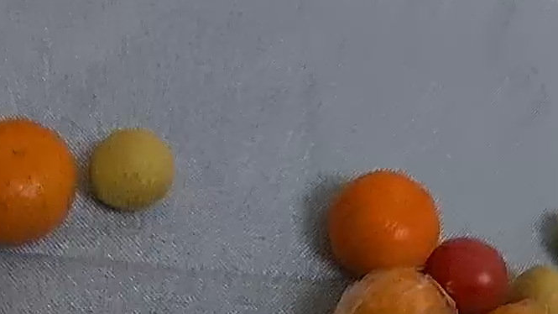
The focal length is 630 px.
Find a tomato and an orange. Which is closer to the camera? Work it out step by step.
Tomato: pixel (466, 265), depth ≈ 21.2 cm
Orange: pixel (13, 179), depth ≈ 16.8 cm
Comparison: 16.8 < 21.2
Closer: orange
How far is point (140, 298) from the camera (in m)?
0.20
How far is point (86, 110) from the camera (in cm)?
21.9
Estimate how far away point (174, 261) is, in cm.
20.4
